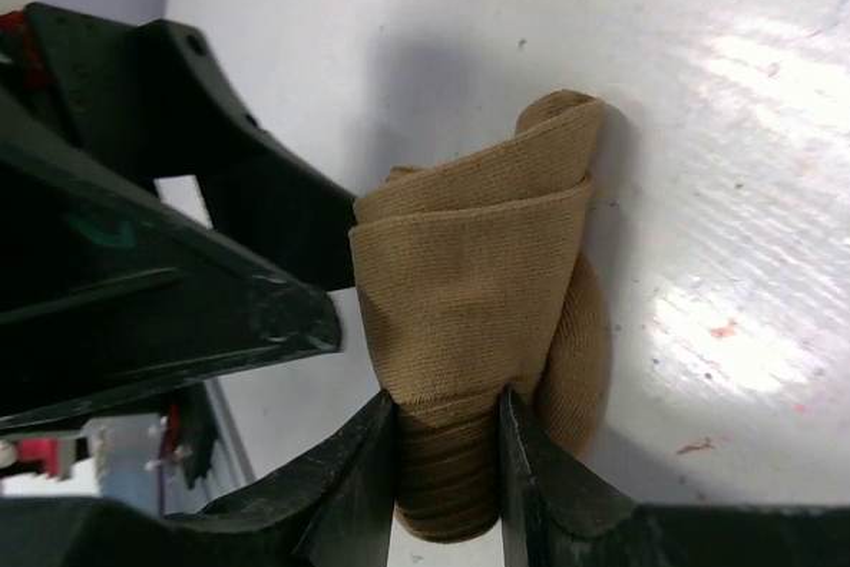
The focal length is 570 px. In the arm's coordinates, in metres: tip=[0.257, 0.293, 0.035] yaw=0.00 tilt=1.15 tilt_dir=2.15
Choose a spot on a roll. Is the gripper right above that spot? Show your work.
Roll: pixel (480, 293)
Going straight down, the gripper lands at: (526, 395)
Gap right in the picture ≈ 0.021 m (measured in the arm's xy plane; from this camera angle, the point appears left of the landing spot)
Gap up in the picture ≈ 0.028 m
Picture right, in the arm's axes = (cos(yaw), sin(yaw)) = (cos(0.00), sin(0.00)) = (1.000, 0.000)
Picture up, in the arm's axes = (-sin(yaw), cos(yaw)) = (0.000, 1.000)
Move = gap right × picture right + gap up × picture up = 0.021 × (1.000, 0.000) + 0.028 × (0.000, 1.000) = (0.021, 0.028) m
Goal = tip + move = (0.257, 0.293) + (0.021, 0.028) = (0.278, 0.321) m
Length of the move = √(0.021² + 0.028²) = 0.035 m
Lined up (within 0.02 m)? 0.035 ≥ 0.02, so no
